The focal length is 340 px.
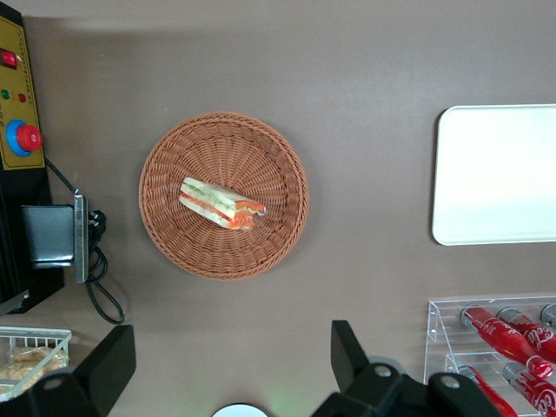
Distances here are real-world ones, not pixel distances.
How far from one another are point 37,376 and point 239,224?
18.93 inches

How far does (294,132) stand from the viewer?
2.039ft

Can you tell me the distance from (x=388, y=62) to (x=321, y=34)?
0.132m

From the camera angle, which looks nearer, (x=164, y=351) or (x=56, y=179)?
(x=56, y=179)

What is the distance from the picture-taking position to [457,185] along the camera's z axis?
2.123 feet

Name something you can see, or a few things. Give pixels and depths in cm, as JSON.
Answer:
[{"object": "sandwich", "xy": [219, 204], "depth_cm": 52.0}, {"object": "red button", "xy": [25, 138], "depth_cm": 53.7}, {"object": "cream tray", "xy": [499, 174], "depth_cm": 64.6}, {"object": "round reddish-brown basket", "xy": [175, 166], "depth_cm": 60.4}]

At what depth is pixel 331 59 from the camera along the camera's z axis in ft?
1.973

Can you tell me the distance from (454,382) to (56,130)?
2.336ft

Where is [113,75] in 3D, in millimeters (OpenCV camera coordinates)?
(-296, -245, 593)

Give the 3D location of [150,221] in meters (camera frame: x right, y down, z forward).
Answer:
(-0.224, 0.015, 0.581)

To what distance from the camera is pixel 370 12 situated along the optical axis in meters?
0.590

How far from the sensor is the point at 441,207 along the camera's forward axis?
0.654 metres

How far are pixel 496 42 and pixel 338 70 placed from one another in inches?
11.44

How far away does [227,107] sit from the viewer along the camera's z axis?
1.999 ft

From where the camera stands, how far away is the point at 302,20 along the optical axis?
0.588 m

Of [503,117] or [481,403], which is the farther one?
[503,117]

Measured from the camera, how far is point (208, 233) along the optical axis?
2.077 ft
